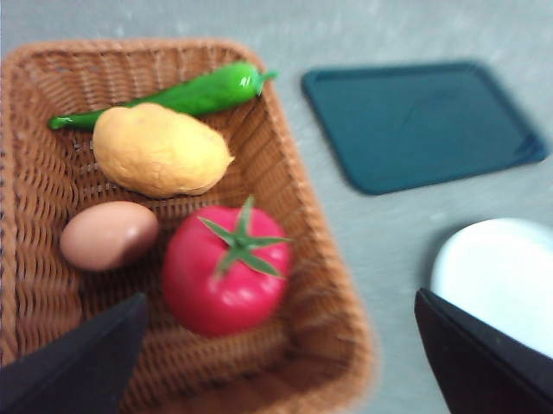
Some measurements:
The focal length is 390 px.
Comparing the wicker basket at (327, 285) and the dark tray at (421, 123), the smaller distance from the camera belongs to the wicker basket.
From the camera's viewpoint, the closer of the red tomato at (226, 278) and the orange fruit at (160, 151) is the red tomato.
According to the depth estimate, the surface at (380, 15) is 535 mm from the camera.
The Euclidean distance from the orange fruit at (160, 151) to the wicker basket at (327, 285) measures 144 mm.
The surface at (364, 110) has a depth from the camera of 430 mm.
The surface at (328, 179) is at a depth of 373 mm.
